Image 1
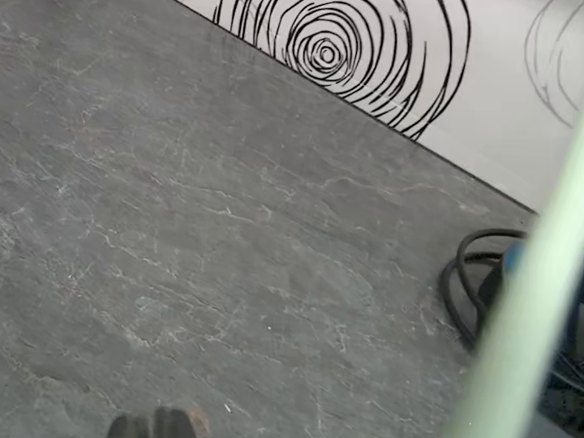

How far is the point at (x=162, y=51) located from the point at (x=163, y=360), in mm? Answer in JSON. {"answer_mm": 365}
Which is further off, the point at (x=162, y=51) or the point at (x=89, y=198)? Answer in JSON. {"answer": "point at (x=162, y=51)"}
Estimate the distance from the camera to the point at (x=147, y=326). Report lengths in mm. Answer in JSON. {"answer_mm": 389}
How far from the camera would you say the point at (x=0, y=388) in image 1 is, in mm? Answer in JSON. {"answer_mm": 316}
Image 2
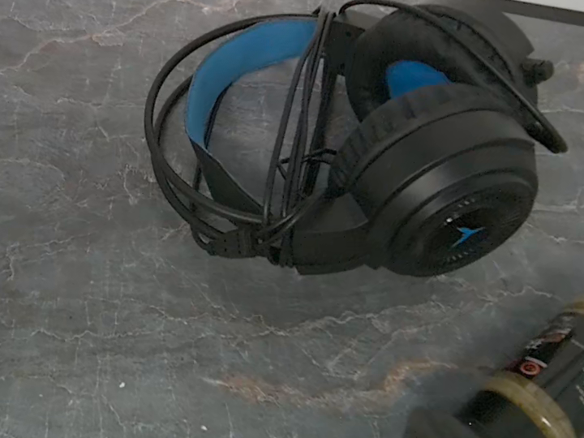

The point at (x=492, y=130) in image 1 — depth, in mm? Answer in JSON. {"answer_mm": 702}
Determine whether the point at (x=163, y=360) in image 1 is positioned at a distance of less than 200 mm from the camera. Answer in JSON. {"answer": false}
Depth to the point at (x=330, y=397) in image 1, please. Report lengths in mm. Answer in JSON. {"answer_mm": 423}
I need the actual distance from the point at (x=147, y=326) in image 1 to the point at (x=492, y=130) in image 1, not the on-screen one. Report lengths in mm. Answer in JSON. {"answer_mm": 483}
